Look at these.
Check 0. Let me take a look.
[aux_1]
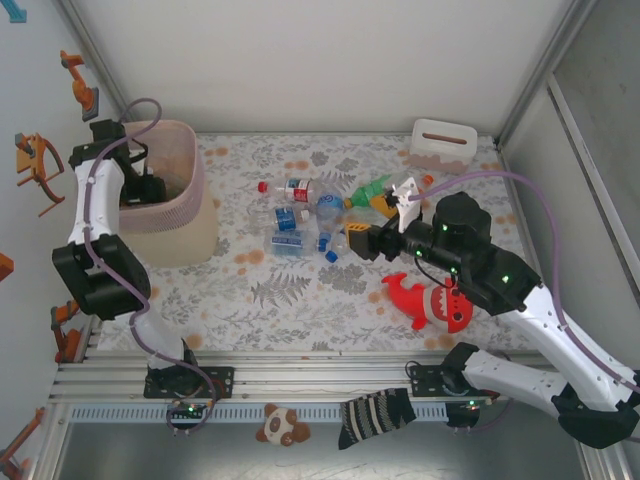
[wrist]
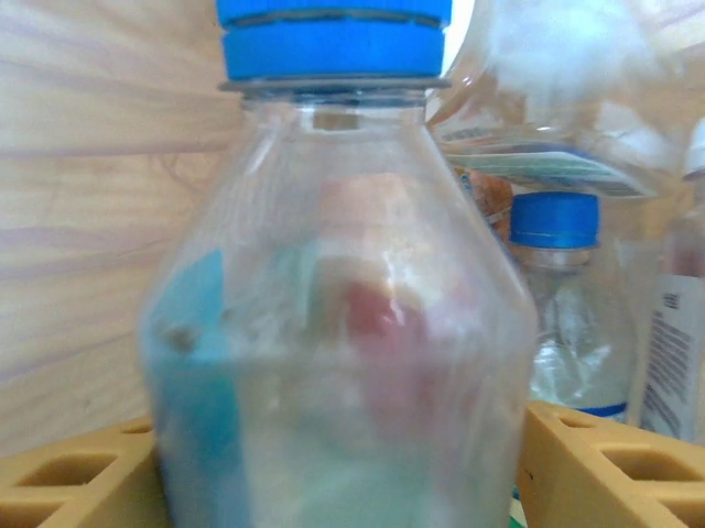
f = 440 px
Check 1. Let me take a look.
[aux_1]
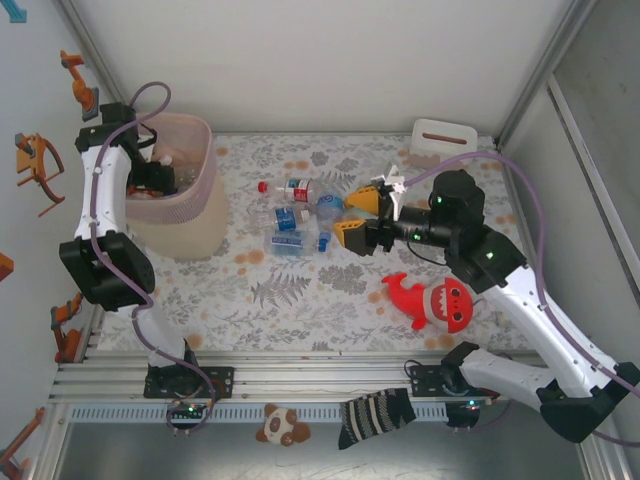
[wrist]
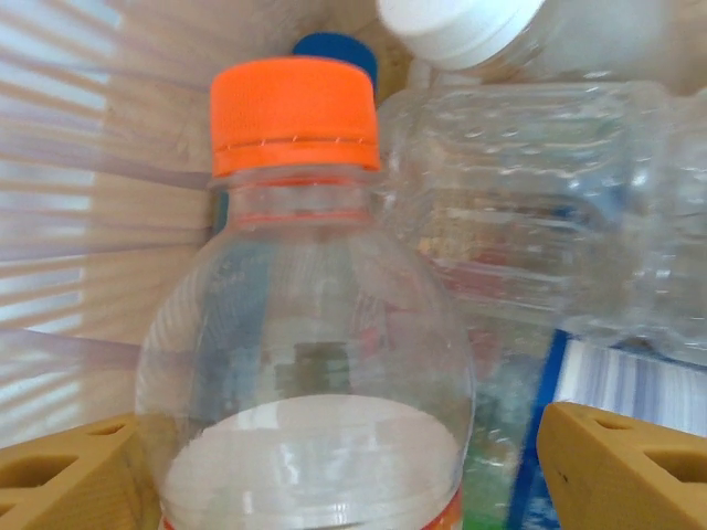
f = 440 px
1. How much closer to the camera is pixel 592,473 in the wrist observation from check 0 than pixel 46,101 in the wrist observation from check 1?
174 mm
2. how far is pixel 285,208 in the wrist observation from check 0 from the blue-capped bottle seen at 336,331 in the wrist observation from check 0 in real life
approx. 21 mm
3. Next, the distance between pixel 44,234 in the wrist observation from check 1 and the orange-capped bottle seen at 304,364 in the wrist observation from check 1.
approx. 248 mm
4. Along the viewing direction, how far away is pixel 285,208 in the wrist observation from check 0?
approx. 66 mm
